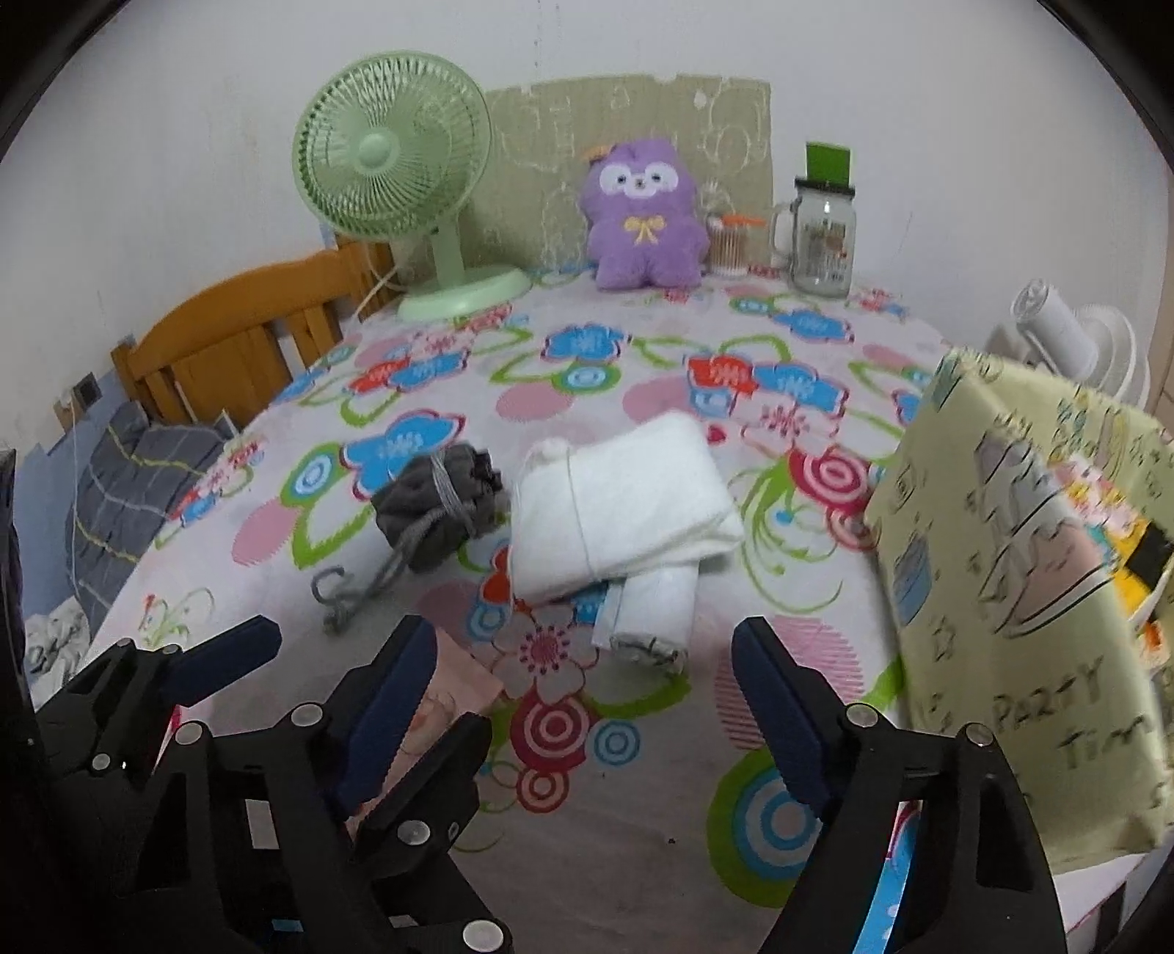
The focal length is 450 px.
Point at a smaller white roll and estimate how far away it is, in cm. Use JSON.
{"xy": [657, 610], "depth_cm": 14.8}
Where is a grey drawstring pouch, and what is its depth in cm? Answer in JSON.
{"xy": [441, 503], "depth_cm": 18.9}
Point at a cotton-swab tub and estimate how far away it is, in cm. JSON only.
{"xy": [727, 250], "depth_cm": 46.9}
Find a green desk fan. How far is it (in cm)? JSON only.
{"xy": [397, 191], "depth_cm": 33.2}
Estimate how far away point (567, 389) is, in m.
0.305
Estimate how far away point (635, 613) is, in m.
0.148
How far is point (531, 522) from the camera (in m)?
0.177
